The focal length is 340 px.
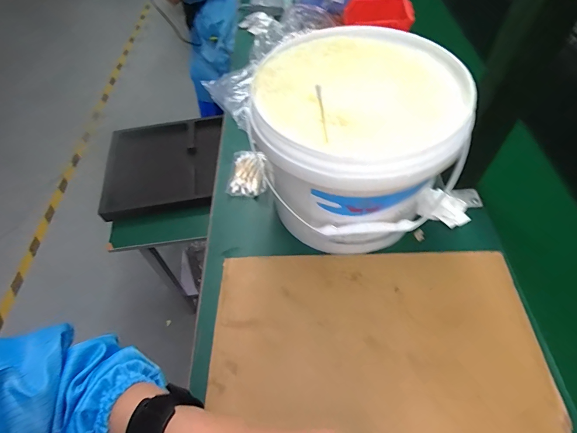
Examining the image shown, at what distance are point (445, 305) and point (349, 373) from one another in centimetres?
13.8

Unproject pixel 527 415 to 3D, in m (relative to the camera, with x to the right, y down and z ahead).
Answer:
(0.228, 0.189, 0.323)

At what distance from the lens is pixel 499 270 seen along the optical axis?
0.409 meters

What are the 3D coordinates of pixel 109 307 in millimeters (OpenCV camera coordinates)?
(-611, 310, 1156)

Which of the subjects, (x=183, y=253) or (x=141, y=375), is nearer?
(x=141, y=375)

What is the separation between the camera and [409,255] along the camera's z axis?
435mm

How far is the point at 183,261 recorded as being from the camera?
1.183 meters

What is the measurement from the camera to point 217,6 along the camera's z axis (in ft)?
3.684

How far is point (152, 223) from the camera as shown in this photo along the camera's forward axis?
0.803m

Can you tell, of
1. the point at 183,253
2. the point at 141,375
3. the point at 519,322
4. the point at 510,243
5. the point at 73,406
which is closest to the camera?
the point at 73,406

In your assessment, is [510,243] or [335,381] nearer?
[335,381]

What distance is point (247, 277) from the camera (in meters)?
0.432

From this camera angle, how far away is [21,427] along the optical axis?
0.249 meters

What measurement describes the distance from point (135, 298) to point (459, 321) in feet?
3.573

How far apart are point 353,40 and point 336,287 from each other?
0.303 m

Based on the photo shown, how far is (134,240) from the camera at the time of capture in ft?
2.624

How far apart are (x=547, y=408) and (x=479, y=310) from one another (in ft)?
0.335

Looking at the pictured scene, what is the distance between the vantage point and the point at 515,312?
38.1 cm

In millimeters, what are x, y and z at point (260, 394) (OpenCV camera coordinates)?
(-29, 182, 347)

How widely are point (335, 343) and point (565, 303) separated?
1.338 ft

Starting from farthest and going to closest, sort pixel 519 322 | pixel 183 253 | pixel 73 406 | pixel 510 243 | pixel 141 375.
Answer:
pixel 183 253
pixel 510 243
pixel 519 322
pixel 141 375
pixel 73 406

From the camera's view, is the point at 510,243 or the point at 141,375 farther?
the point at 510,243

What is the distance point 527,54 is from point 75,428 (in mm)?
514
